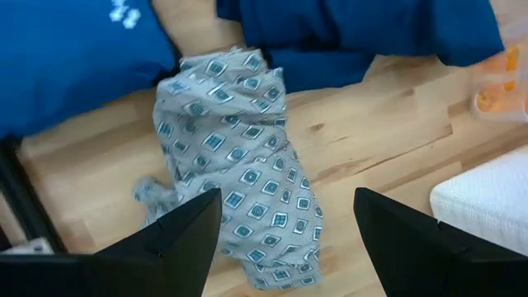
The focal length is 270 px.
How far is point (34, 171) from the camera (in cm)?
33.0
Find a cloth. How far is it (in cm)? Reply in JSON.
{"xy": [219, 112], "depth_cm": 25.7}
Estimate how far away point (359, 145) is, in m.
0.385
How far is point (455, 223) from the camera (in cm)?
35.7
